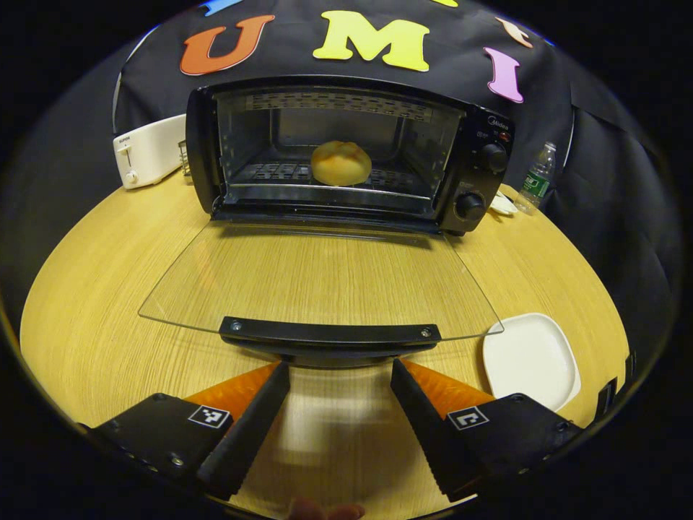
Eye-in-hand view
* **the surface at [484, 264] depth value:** 23 cm
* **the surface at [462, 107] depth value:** 13 cm
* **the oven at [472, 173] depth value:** 17 cm
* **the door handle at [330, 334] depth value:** 12 cm
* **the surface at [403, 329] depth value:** 13 cm
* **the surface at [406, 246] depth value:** 23 cm
